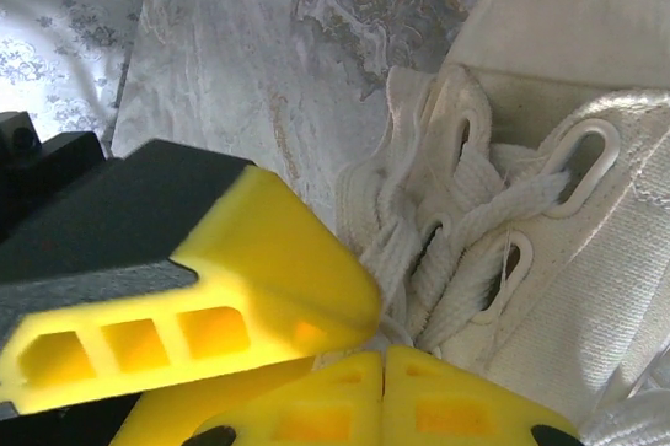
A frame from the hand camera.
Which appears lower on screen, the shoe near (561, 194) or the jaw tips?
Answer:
the jaw tips
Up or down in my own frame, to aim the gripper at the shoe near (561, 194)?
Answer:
up
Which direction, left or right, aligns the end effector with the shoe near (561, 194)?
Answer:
right
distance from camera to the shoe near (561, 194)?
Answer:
0.109 meters
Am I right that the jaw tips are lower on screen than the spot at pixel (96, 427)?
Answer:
no
